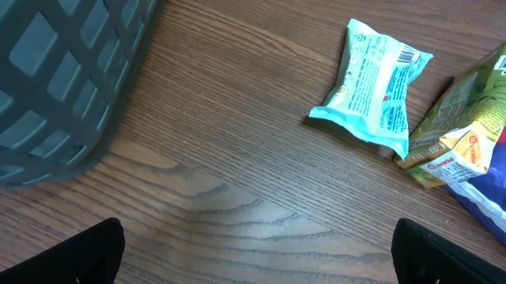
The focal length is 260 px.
The off-center distance of the large grey plastic basket at column 74, row 42 from the gripper centerline is 0.085 metres to the left.
The end effector points straight at the teal packet at column 383, row 64 after shifting 0.119 metres to the right and 0.034 metres up.
In the gripper frame, the vertical correction needed to align with the large grey plastic basket at column 74, row 42 is 0.062 metres up.
